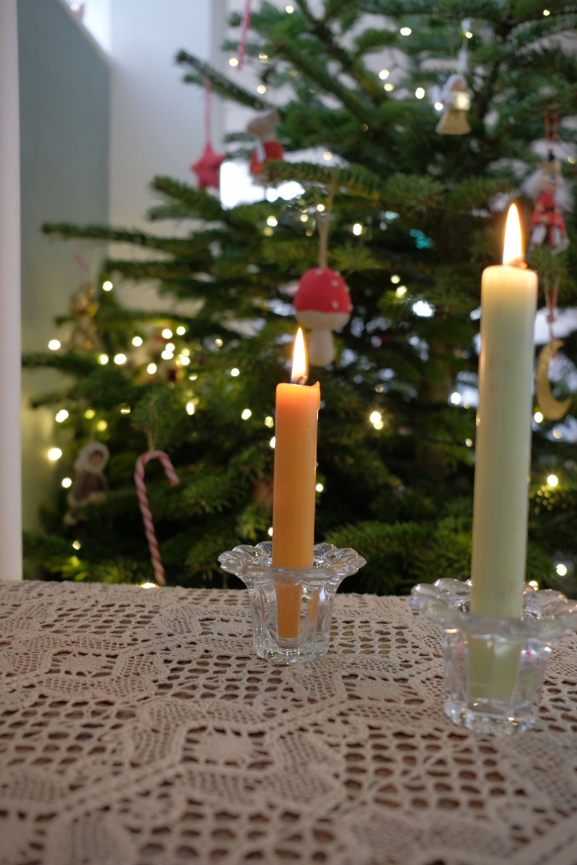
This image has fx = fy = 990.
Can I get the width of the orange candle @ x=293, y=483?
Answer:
1.9 cm
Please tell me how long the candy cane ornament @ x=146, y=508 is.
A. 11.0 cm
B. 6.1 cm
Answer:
A.
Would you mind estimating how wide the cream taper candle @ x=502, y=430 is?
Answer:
2.2 cm
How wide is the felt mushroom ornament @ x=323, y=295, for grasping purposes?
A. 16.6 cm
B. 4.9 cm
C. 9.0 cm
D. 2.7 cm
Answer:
B.
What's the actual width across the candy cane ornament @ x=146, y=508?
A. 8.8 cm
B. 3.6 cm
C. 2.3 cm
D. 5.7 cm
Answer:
B.
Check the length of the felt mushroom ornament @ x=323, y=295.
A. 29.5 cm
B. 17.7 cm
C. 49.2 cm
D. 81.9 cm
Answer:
B.
